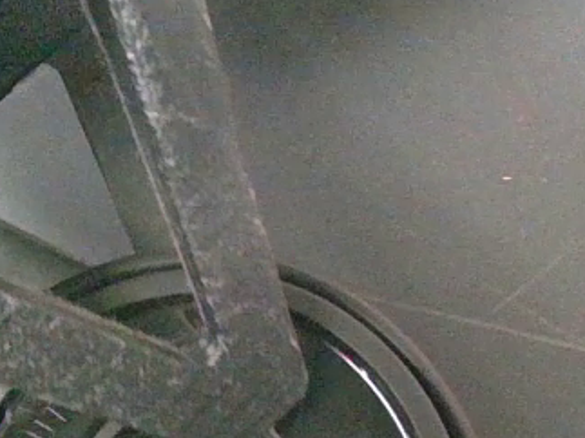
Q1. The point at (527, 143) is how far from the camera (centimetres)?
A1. 25.1

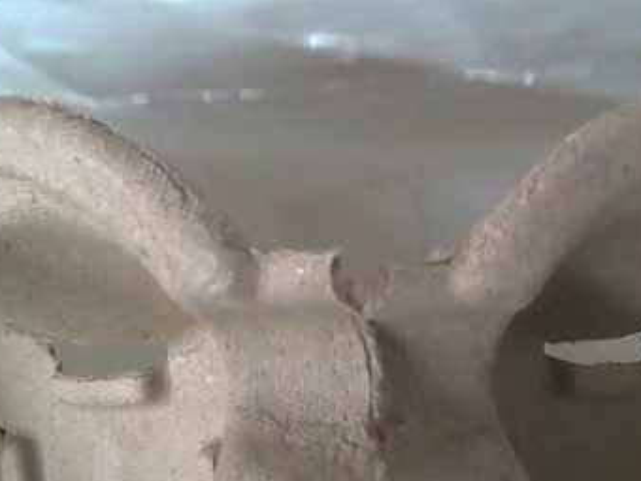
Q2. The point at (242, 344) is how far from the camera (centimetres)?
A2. 7.6

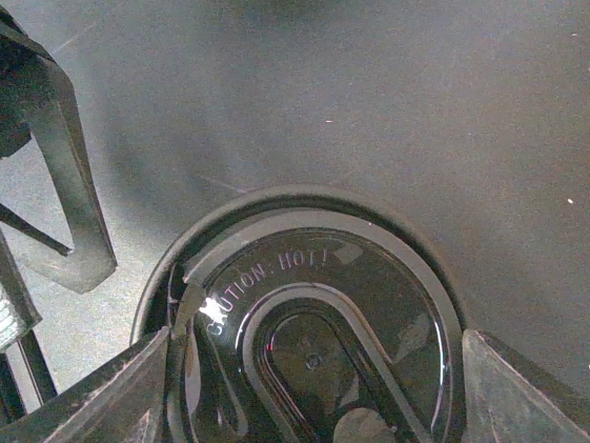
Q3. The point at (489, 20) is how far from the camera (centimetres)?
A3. 22.6

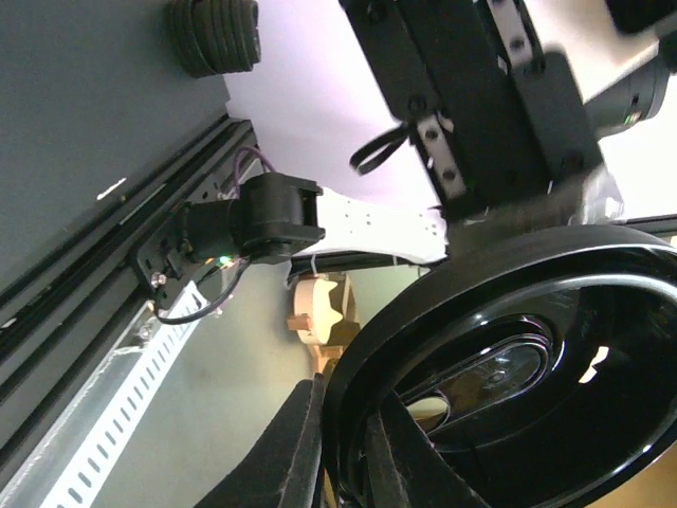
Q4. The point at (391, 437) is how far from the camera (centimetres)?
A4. 6.4

